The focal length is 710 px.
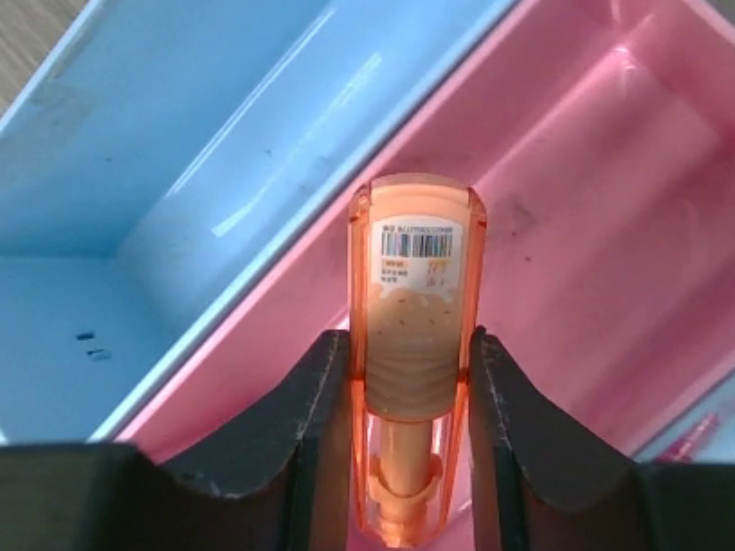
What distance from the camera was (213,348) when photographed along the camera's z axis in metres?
0.156

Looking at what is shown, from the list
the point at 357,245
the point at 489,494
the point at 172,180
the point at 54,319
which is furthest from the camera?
the point at 172,180

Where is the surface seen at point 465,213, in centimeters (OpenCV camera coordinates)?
(1.8, -1.2, 13.0)

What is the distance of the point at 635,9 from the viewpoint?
0.487 feet

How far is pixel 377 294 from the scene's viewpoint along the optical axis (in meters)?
0.133

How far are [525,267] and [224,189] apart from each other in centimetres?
9.9

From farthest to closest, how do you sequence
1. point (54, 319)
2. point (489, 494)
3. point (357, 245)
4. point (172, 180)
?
point (172, 180) → point (54, 319) → point (357, 245) → point (489, 494)

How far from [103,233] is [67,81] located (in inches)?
2.74

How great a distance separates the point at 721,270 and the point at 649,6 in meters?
0.075

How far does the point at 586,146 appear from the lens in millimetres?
188

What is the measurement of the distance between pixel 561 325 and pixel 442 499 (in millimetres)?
66

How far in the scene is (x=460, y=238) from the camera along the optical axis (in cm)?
13.0

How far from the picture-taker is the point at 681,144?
0.179 metres

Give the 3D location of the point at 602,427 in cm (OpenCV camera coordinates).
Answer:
(5.5, 3.6, 16.1)

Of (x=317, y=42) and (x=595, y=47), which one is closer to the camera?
(x=595, y=47)

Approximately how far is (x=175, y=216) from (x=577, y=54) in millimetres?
137

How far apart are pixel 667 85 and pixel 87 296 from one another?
0.180m

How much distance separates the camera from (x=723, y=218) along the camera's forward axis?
176 mm

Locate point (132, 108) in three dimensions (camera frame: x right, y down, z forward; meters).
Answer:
(-0.063, -0.045, 0.196)

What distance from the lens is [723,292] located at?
0.173 meters

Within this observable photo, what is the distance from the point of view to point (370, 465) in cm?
14.7

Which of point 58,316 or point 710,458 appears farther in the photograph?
point 58,316

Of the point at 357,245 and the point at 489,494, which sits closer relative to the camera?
the point at 489,494
